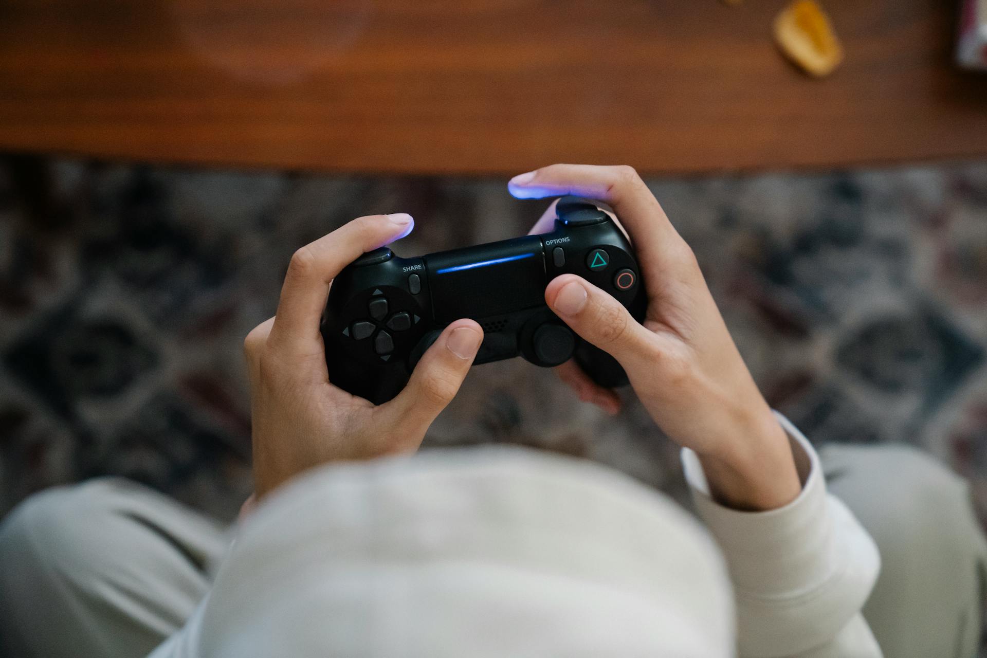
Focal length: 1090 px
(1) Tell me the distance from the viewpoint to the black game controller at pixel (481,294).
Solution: Judging by eye, the black game controller at pixel (481,294) is 538 mm from the camera.
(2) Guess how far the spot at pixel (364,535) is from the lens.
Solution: The distance between the lens and the spot at pixel (364,535) is 311 mm.
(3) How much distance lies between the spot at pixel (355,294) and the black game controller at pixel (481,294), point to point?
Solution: The spot at pixel (355,294) and the black game controller at pixel (481,294) are 64 mm apart.
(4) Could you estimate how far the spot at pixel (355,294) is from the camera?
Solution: The distance from the camera to the spot at pixel (355,294) is 515 mm.
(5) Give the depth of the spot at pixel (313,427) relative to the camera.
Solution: Seen from the camera, the spot at pixel (313,427) lies at a depth of 499 mm.
